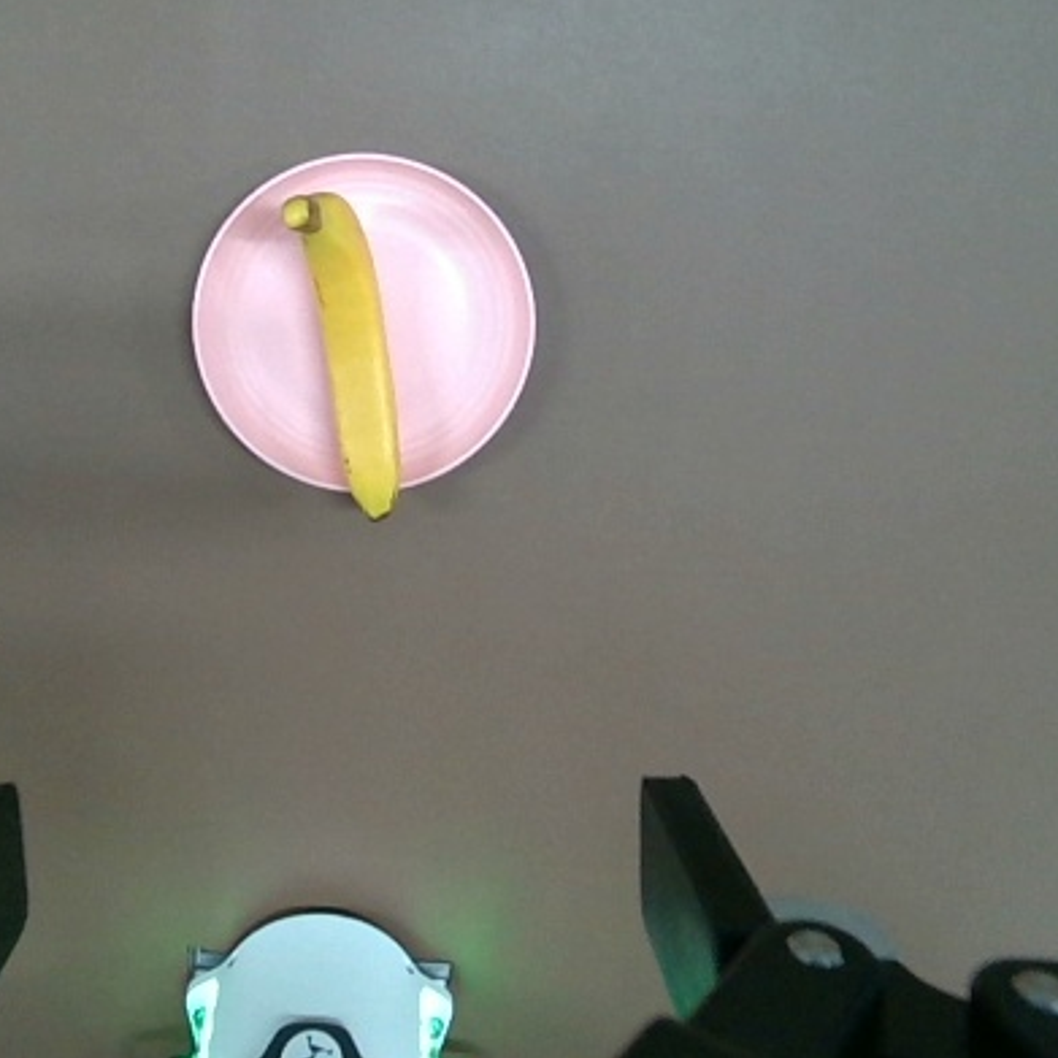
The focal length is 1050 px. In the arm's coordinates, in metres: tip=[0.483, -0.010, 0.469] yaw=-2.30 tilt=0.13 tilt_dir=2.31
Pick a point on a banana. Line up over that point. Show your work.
Banana: pixel (350, 358)
Spot straight below the gripper: (385, 333)
Offset right in the image: about -0.020 m
Offset up in the image: about -0.012 m
Image right, in the arm's axes = (cos(yaw), sin(yaw)) = (cos(-2.30), sin(-2.30)) = (-0.666, -0.746)
Image up, in the arm's axes = (-sin(yaw), cos(yaw)) = (0.746, -0.666)
Move = offset right * image right + offset up * image up = -0.020 * (-0.666, -0.746) + (-0.012) * (0.746, -0.666) = (0.004, 0.023) m
New position = tip + move = (0.483, -0.010) + (0.004, 0.023) = (0.487, 0.013) m
Length of the move = sqrt(0.004^2 + 0.023^2) = 0.023 m
Lined up already (within 0.02 m)? 0.023 >= 0.02, so no
